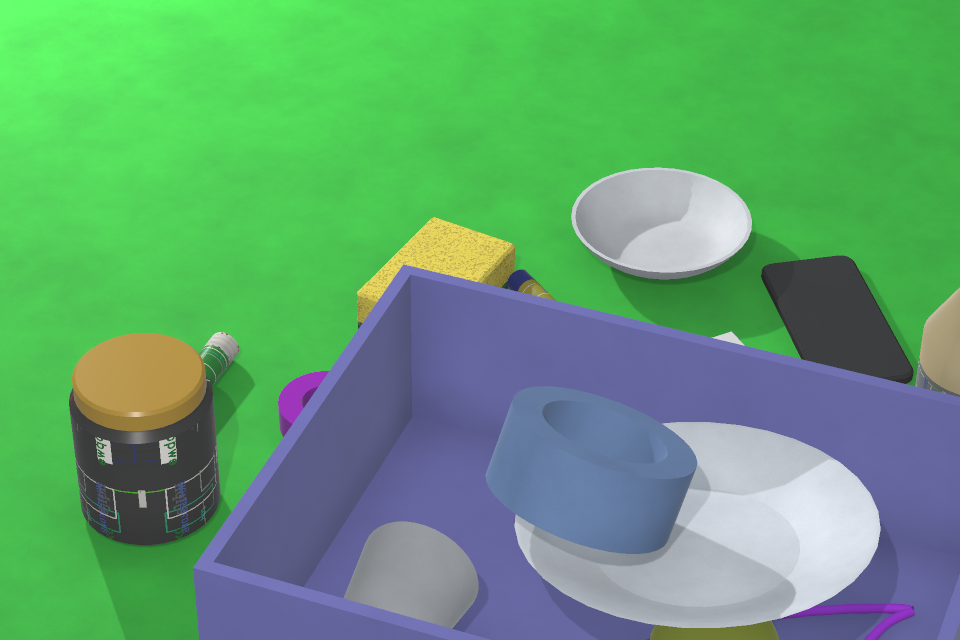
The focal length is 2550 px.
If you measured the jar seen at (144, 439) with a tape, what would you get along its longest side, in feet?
0.4 feet
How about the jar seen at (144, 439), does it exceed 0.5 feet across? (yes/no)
no
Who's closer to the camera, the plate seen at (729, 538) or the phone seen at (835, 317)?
the plate
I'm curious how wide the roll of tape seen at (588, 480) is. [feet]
0.4 feet
